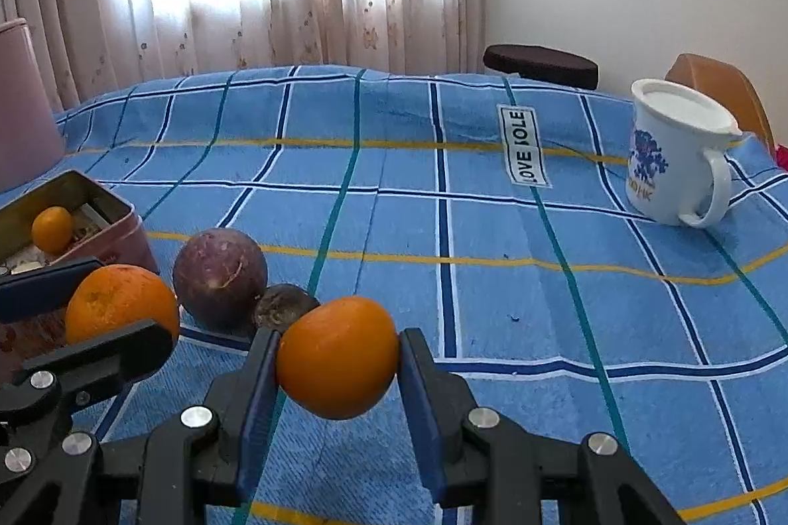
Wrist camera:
Relative to the white mug seen at (673,153), is steering to the right a move toward or away from it?

toward

A robot ignoring depth compares the image sizes of the smaller orange seen at (338,357) and the white mug seen at (673,153). Would it underestimate or overestimate the true size of the white mug seen at (673,153) relative to the smaller orange seen at (338,357)?

underestimate

Which direction, left or right, must x grow across the image so that the smaller orange seen at (338,357) gets a smaller x than the white mug seen at (673,153)?

right

